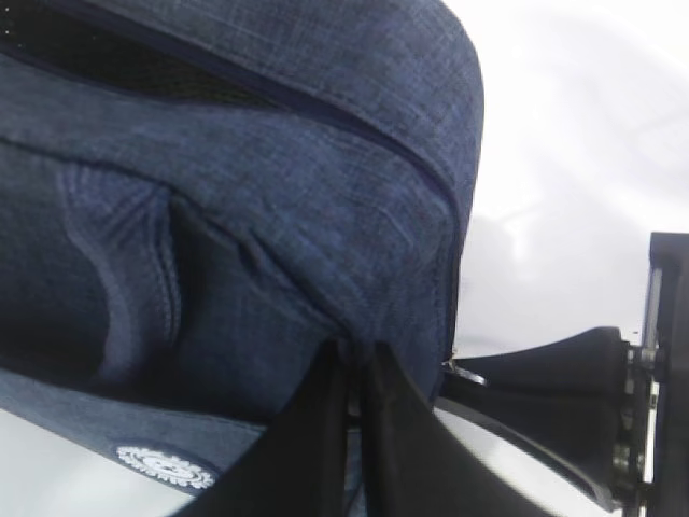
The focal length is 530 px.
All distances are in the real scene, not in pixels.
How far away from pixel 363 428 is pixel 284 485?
28 millimetres

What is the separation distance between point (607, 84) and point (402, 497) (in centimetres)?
30.5

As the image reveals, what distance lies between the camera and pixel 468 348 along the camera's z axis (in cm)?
23.7

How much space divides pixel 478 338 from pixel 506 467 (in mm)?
54

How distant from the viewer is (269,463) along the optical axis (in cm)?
7.3

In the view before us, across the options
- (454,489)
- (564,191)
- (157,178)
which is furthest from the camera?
(564,191)

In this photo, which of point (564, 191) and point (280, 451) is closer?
point (280, 451)

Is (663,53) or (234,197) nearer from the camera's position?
(234,197)

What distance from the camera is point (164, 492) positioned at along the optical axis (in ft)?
0.693

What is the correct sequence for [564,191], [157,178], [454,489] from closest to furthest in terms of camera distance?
[454,489], [157,178], [564,191]

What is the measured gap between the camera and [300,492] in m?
0.066

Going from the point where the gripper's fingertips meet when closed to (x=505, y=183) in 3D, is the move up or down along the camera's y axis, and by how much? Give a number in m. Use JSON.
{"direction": "up", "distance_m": 0.062}

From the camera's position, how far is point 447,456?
0.075 m

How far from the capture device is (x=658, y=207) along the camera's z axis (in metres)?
0.270

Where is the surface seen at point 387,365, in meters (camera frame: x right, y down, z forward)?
(0.008, 0.024, 0.102)

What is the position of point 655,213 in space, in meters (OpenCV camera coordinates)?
(0.156, -0.014, 0.268)

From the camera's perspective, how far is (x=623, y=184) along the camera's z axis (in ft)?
0.904

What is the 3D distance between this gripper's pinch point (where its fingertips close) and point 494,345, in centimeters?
13.5

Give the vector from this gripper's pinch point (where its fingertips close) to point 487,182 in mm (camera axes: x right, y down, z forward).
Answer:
(72, -62, 156)

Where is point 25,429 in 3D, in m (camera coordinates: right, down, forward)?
(-0.130, 0.077, 0.218)

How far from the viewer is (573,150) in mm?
286

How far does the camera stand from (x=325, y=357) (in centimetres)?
10.8

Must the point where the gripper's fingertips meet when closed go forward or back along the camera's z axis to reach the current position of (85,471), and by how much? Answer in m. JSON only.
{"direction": "forward", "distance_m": 0.092}

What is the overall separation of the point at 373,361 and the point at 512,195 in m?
0.193

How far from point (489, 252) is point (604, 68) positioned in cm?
14.3

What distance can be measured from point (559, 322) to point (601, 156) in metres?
0.099

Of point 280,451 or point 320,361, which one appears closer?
point 280,451
